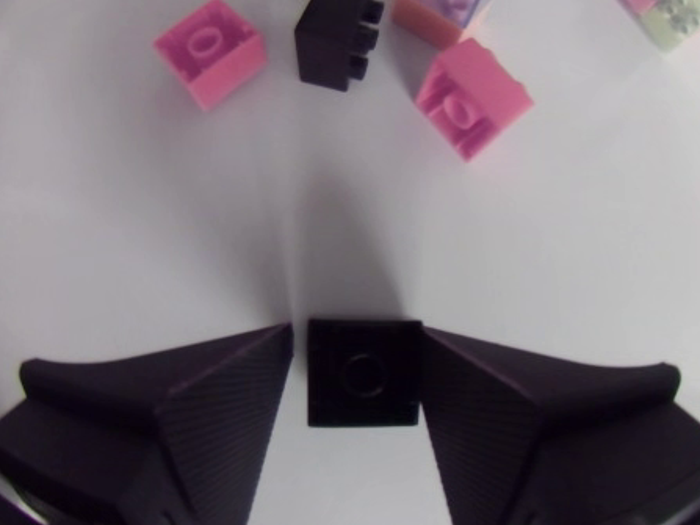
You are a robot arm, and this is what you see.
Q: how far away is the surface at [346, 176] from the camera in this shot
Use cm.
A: 12.1cm, roughly.
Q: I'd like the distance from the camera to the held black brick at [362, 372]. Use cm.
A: Maybe 11.5cm.
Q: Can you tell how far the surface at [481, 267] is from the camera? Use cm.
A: 12.2cm.
